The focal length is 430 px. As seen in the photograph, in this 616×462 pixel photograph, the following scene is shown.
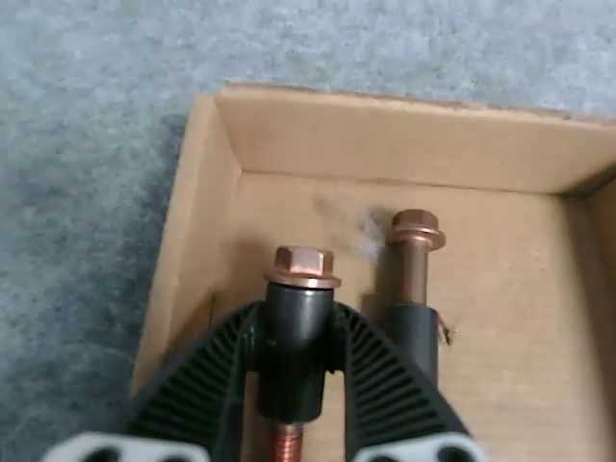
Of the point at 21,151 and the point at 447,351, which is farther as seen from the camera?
the point at 21,151

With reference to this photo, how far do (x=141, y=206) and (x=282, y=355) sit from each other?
8.8cm

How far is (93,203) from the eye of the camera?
16.3 centimetres

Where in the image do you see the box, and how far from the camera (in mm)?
[196,202], 124 mm

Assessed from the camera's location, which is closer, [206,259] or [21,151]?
[206,259]

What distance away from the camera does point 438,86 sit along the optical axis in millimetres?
205

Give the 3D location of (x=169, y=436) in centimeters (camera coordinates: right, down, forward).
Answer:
(-2.6, 3.5, 7.5)

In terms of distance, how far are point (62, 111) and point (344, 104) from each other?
12.2 cm

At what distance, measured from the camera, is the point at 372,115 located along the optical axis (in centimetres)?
13.9

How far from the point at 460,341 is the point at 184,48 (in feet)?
0.566

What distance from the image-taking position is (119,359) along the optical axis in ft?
0.456

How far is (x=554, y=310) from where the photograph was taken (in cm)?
15.8

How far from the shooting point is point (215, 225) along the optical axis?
0.145 metres

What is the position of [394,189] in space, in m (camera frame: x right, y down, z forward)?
(0.030, -0.017, 0.174)

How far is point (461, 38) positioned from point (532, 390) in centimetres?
16.7

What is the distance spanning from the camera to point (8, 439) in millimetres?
126

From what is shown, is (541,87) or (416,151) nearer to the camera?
(416,151)

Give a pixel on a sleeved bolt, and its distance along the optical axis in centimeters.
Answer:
(301, 279), 11.2 centimeters

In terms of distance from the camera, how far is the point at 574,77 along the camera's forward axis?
215mm
